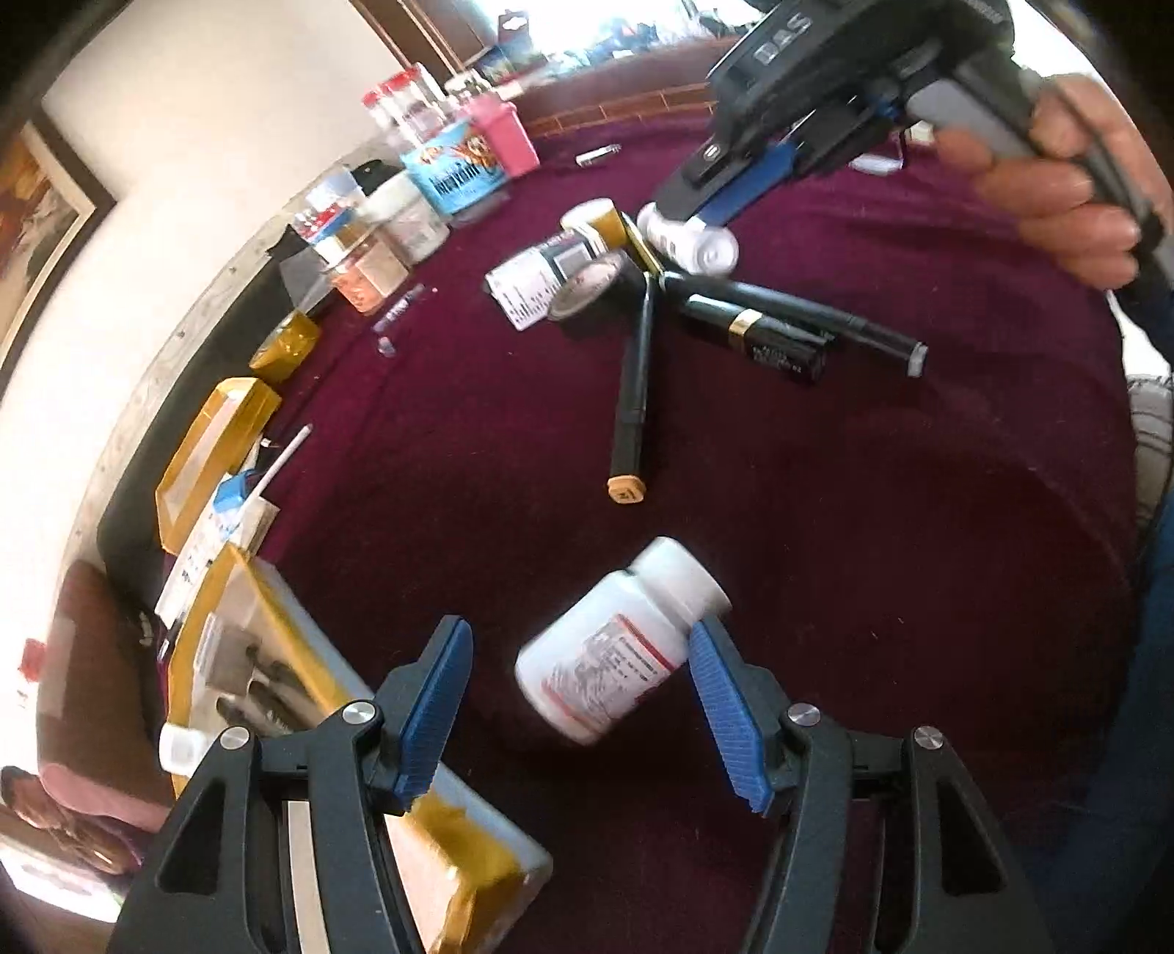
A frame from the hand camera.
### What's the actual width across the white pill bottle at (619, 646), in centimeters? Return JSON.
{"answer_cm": 3.2}

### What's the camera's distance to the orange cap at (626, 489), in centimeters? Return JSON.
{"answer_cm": 16.6}

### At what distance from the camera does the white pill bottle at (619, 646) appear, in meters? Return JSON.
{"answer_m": 0.112}

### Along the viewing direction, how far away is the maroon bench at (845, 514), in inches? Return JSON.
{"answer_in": 5.3}

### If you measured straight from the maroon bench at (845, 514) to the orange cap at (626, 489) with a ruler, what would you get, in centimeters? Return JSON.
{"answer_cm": 8.0}

